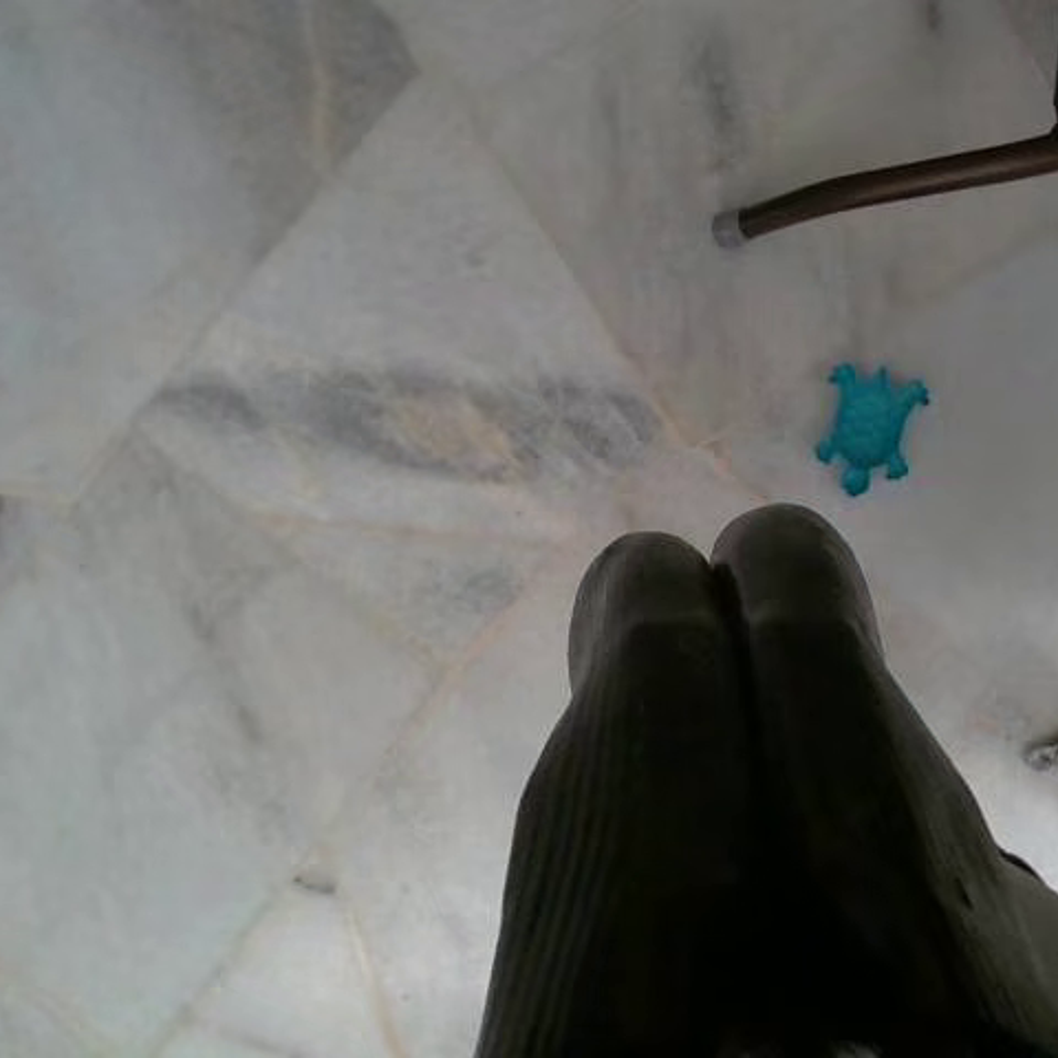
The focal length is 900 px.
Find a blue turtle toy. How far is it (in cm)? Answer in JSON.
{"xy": [876, 408], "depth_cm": 63.3}
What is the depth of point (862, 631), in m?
0.075
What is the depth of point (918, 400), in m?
0.638
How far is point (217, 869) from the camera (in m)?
0.671
